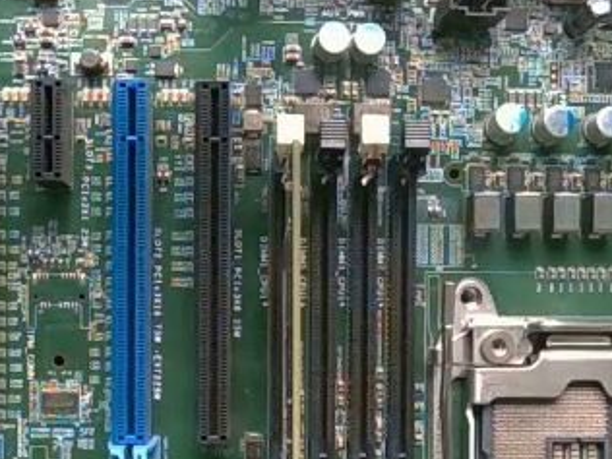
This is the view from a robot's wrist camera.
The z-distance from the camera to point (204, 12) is 20.4 centimetres.
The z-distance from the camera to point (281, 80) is 20.4 centimetres.
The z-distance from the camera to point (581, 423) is 20.0 centimetres.
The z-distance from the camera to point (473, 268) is 20.4 centimetres.
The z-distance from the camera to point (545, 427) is 19.9 centimetres.
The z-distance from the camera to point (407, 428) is 19.6 centimetres.
